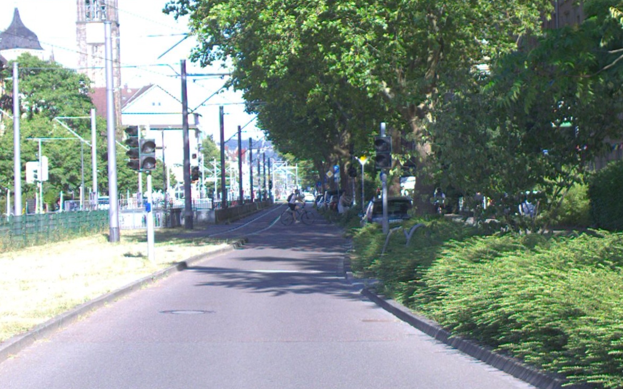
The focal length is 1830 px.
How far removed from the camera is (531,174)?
974 inches

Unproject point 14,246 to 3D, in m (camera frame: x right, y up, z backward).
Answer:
(-8.68, -1.52, -53.38)

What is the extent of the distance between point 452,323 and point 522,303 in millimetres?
4793

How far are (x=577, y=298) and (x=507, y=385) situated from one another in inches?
47.4

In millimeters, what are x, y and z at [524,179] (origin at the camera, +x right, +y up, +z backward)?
(2926, 208, -25102)

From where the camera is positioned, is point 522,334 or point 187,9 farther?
point 187,9

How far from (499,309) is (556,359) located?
2365 mm

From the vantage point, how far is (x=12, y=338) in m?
19.7

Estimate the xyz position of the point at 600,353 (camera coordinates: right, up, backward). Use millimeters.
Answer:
(2041, -1120, -12916)

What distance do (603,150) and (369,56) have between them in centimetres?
1876

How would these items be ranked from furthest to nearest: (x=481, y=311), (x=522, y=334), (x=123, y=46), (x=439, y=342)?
1. (x=123, y=46)
2. (x=439, y=342)
3. (x=481, y=311)
4. (x=522, y=334)

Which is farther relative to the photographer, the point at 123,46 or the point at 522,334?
the point at 123,46

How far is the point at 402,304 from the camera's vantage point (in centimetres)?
2634

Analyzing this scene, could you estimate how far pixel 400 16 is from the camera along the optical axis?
144ft

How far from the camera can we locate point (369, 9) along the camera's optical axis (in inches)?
1717

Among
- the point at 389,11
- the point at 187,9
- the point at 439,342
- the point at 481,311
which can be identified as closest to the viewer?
the point at 481,311

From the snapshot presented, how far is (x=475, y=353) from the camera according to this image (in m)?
18.4

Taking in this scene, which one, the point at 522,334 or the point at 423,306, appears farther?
the point at 423,306

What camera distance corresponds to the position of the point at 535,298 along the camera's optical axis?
53.7 feet

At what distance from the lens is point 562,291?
15.5m

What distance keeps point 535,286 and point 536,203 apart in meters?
8.07

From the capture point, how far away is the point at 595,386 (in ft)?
45.9

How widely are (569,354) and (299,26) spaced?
2949cm
